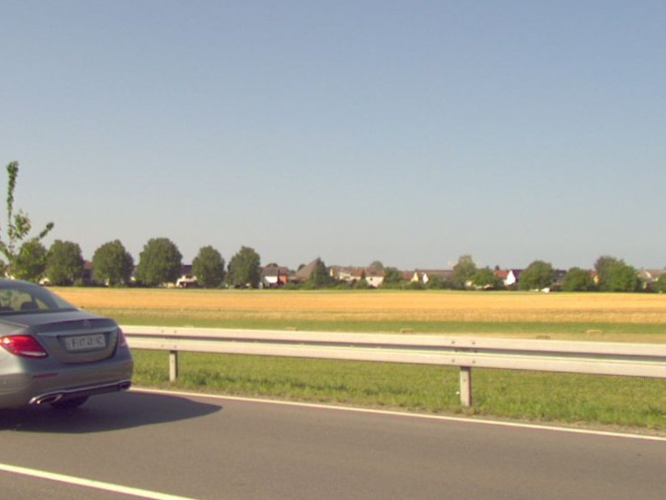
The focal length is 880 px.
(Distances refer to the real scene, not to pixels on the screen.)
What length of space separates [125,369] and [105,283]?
64.8 inches

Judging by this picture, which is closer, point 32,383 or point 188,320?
point 32,383

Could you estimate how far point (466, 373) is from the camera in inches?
384

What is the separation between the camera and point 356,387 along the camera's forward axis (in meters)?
11.7

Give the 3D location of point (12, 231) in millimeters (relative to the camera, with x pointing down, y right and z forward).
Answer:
(-405, -7172, 18721)

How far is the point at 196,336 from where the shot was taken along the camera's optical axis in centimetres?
786

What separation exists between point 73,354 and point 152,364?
679 mm

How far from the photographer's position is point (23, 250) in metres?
19.1

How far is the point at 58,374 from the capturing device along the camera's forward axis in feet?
23.3

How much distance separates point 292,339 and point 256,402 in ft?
3.36

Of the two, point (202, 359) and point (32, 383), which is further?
point (202, 359)

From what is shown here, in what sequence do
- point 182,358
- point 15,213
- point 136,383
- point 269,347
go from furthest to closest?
1. point 15,213
2. point 269,347
3. point 182,358
4. point 136,383

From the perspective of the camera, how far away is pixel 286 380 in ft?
38.5

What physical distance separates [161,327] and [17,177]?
42.4 feet

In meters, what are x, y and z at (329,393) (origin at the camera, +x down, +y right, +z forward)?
(1.66, -0.08, 10.60)

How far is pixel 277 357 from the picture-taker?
10691 mm

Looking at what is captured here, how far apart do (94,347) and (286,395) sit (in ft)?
12.5

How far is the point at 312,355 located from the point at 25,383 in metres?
3.98

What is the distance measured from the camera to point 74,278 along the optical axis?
8330 millimetres

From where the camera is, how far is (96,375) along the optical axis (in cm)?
703

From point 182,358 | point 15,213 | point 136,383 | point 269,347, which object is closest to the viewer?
point 136,383

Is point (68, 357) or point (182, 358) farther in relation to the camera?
point (182, 358)

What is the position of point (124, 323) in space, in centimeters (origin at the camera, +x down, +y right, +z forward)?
(61, -179, 732)
